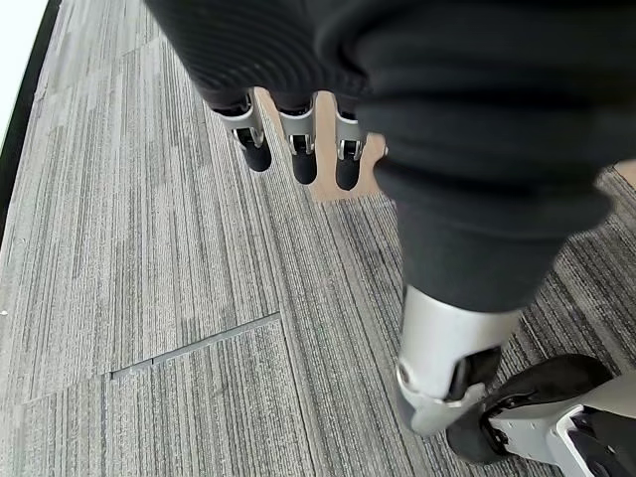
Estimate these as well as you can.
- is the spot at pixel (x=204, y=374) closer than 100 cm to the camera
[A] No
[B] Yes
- B
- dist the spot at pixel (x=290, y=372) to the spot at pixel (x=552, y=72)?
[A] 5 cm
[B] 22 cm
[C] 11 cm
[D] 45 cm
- D
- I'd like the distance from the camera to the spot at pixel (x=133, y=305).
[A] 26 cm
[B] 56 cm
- B
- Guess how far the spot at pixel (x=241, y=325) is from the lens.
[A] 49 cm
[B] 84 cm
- A
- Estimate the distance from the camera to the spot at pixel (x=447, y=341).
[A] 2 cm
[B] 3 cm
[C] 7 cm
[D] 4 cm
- C
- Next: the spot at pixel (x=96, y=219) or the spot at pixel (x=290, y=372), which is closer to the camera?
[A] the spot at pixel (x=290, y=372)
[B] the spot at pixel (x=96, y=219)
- A
